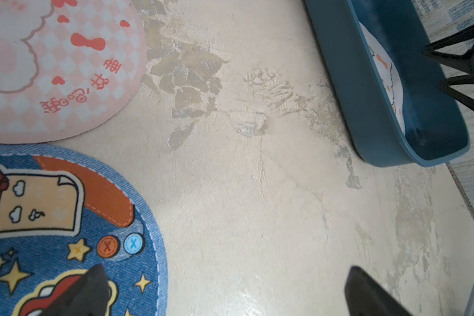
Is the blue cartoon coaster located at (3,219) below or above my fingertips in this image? Above.
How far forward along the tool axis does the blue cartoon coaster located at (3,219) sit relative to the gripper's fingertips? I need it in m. 0.049m.
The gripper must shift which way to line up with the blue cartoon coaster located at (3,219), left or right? Left.
